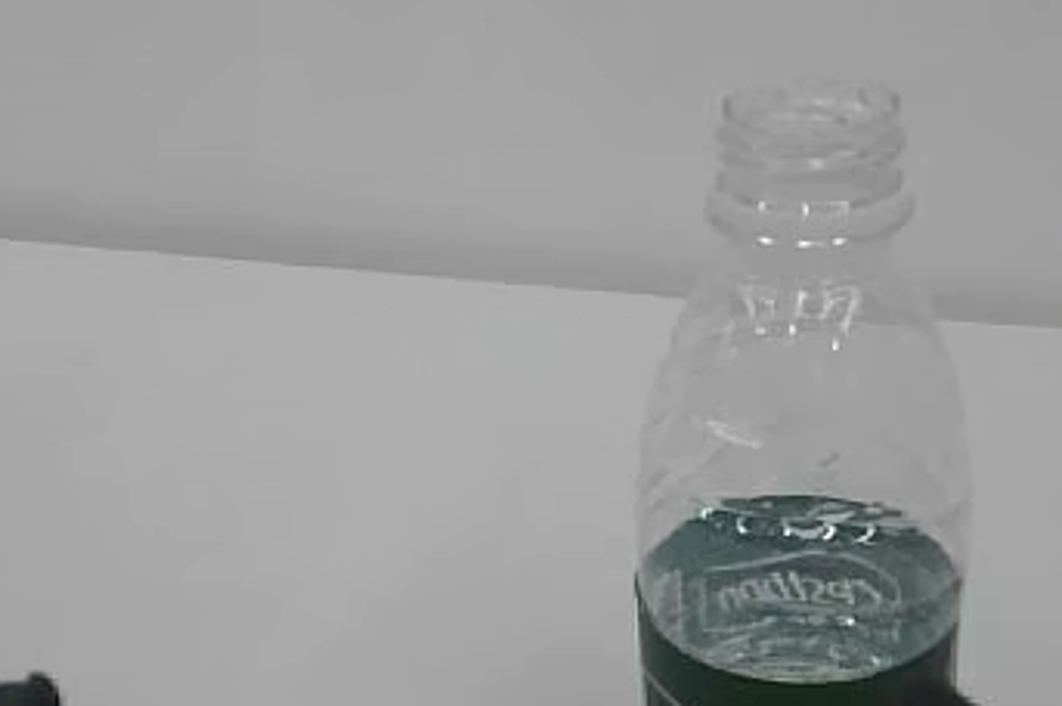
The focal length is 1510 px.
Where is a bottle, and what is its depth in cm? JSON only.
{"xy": [803, 512], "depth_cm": 25.2}
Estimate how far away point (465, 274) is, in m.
0.591
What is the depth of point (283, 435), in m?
0.486
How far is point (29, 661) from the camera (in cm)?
39.6
